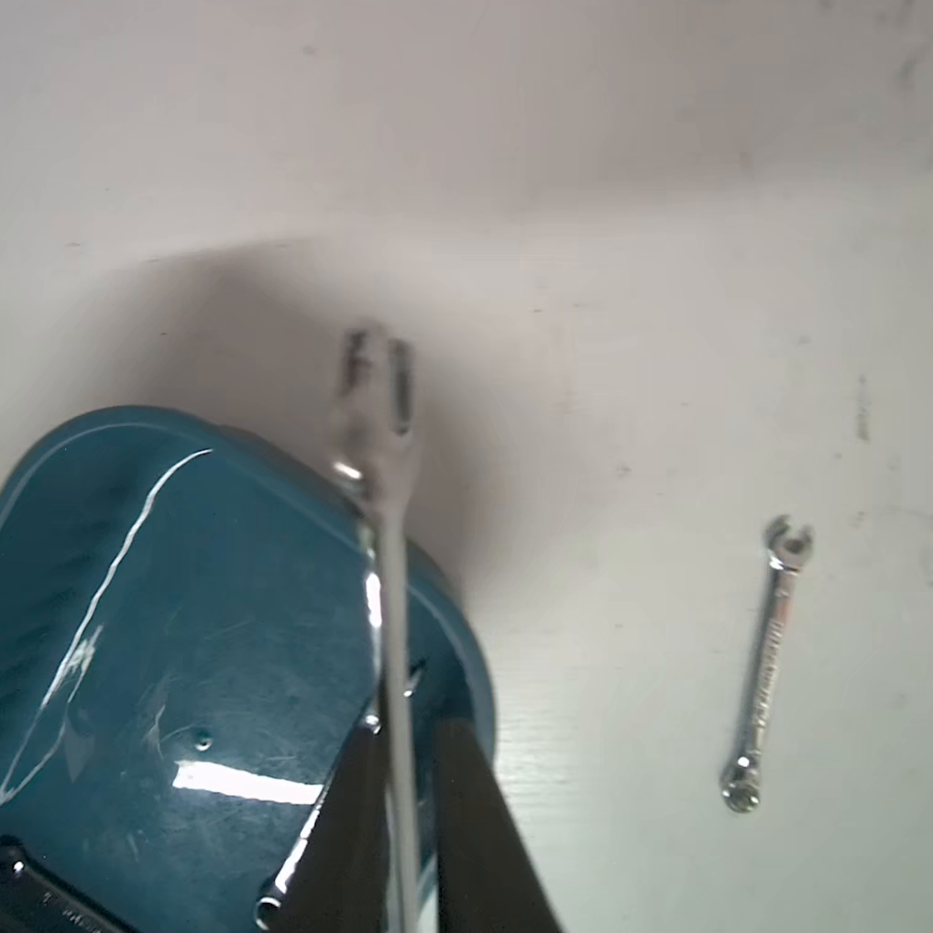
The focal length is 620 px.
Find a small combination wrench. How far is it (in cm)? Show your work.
Pixel: (790, 543)
Opposite edges: (739, 813), (792, 530)
Apparent size = sqrt((792 - 739)^2 + (813 - 530)^2) = 288 px
Actual size: about 10.0 cm
Depth = focal length * actual size / apparent size = 620 * 10.0 / 288 = 21.5 cm
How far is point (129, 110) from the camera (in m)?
0.24
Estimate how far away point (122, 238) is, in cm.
24.7
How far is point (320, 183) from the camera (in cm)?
23.7
